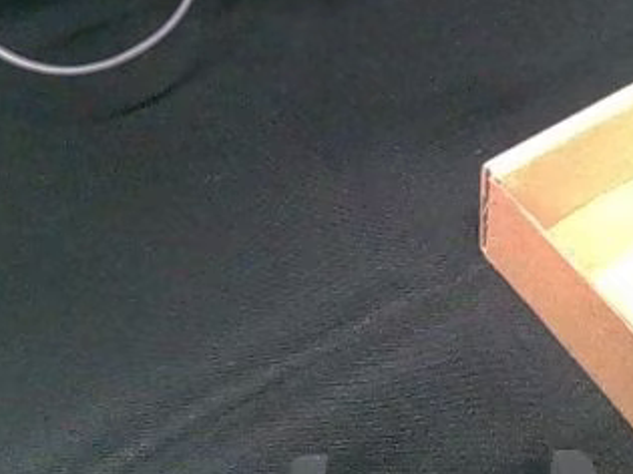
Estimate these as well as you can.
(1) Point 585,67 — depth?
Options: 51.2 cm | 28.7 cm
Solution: 28.7 cm
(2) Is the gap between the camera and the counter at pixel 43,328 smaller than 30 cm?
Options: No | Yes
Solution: Yes
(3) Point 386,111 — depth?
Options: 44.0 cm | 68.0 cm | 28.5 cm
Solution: 28.5 cm
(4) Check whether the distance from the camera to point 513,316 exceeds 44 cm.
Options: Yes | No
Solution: No
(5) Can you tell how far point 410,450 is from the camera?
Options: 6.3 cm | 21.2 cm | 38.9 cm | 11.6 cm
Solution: 21.2 cm
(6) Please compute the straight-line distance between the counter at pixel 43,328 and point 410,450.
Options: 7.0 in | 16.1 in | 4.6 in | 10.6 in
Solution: 4.6 in
